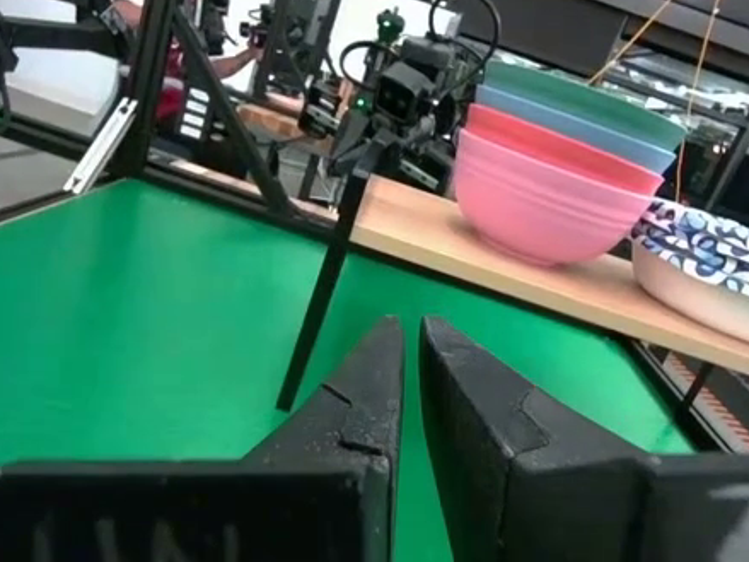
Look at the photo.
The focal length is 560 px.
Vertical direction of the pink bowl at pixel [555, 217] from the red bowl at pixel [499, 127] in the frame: down
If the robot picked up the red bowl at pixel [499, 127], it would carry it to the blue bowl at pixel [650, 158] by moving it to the right in the frame.
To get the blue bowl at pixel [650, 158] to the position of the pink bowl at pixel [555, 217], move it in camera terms 2.3 inches to the left, 1.5 inches down and 0.7 inches forward.
